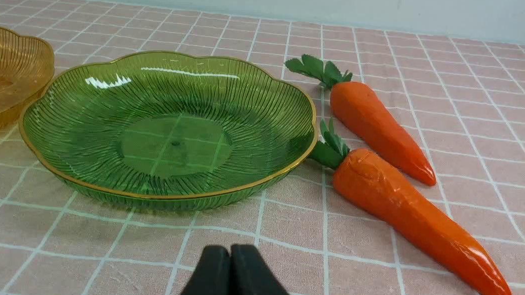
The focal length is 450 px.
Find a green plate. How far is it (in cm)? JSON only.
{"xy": [166, 130], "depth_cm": 43.7}
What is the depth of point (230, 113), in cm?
46.3
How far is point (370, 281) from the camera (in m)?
0.299
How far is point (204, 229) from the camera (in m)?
0.326
